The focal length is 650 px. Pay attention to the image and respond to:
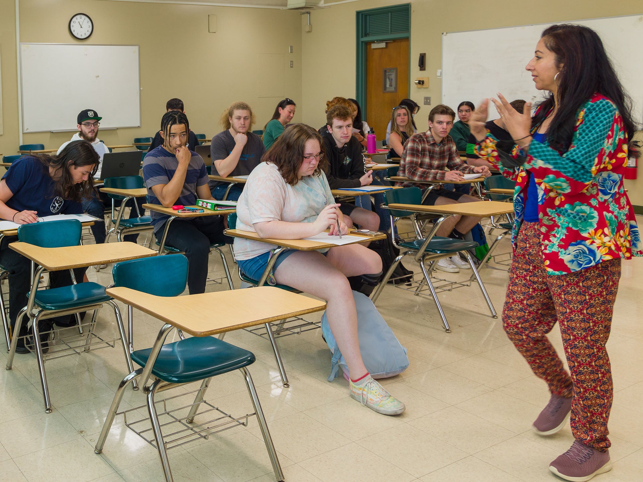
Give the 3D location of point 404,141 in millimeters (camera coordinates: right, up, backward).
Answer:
(883, 1060, -6931)

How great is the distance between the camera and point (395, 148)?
6739mm

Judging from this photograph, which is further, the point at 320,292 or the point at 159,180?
the point at 159,180

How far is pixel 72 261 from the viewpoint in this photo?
273 cm

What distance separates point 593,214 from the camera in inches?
80.8

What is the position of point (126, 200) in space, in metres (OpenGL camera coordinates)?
(-1.54, 0.32, -5.12)

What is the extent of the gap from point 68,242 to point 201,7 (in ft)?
27.0

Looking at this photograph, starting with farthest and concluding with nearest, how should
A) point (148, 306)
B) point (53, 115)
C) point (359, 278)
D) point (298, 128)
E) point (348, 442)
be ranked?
point (53, 115), point (359, 278), point (298, 128), point (348, 442), point (148, 306)

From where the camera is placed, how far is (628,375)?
10.4ft

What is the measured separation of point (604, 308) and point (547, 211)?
373 mm

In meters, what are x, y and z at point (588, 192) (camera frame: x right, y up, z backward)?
(0.85, 0.15, -2.06)

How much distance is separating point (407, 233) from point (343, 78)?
5425 mm

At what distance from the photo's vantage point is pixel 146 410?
2.81 meters

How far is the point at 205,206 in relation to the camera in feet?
13.3

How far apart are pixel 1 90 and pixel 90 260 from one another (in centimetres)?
735

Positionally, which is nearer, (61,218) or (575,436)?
(575,436)

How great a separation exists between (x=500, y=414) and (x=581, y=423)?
576 millimetres

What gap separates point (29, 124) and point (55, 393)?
23.7 ft

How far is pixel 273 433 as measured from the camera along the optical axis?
8.53 ft

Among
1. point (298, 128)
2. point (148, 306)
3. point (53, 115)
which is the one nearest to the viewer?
point (148, 306)

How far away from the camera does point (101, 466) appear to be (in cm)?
234

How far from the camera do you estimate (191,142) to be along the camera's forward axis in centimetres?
703

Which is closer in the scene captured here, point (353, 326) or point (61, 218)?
point (353, 326)
